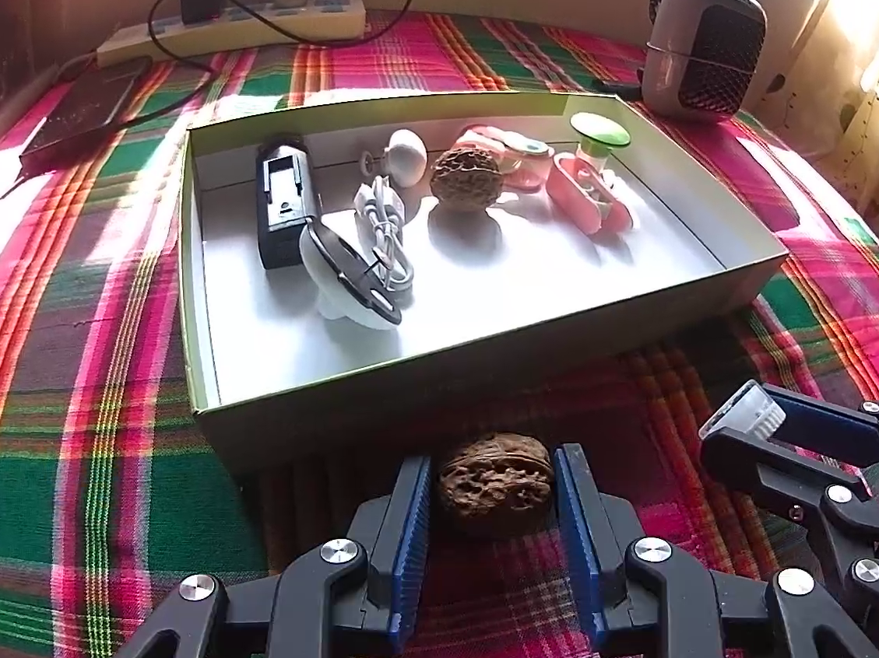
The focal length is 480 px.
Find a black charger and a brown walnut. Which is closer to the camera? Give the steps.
Black charger: pixel (286, 197), depth ≈ 16.9 cm
Brown walnut: pixel (494, 493), depth ≈ 10.9 cm
Compare the depths: 10.9 < 16.9
Closer to the camera: brown walnut
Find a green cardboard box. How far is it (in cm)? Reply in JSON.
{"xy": [493, 369], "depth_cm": 14.0}
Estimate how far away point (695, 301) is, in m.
0.178
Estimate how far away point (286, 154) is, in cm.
18.3
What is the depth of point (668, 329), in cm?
18.6
